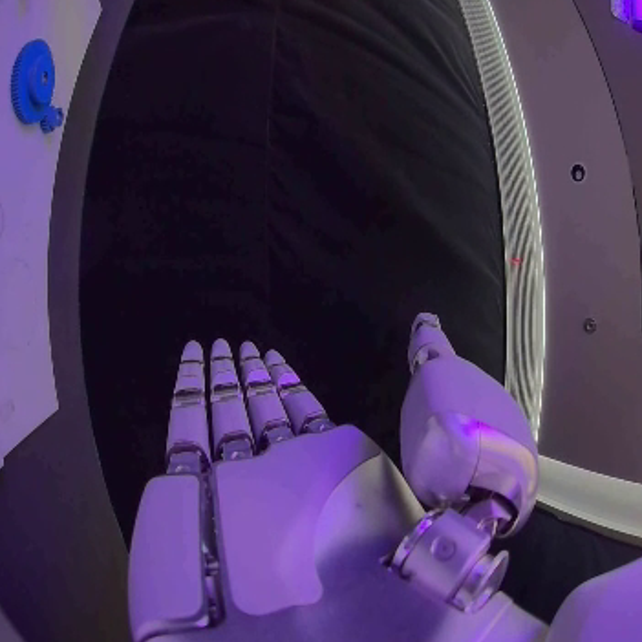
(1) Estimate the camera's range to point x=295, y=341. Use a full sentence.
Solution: Point x=295, y=341 lies at roughly 23.8 in from the camera.
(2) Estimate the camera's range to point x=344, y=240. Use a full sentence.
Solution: Point x=344, y=240 lies at roughly 25.8 in from the camera.
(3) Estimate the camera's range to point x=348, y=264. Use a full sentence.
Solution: Point x=348, y=264 lies at roughly 26.0 in from the camera.
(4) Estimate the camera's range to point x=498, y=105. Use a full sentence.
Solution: Point x=498, y=105 lies at roughly 38.1 in from the camera.
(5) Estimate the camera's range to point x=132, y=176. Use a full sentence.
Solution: Point x=132, y=176 lies at roughly 17.4 in from the camera.
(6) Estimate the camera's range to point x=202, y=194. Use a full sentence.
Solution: Point x=202, y=194 lies at roughly 20.1 in from the camera.
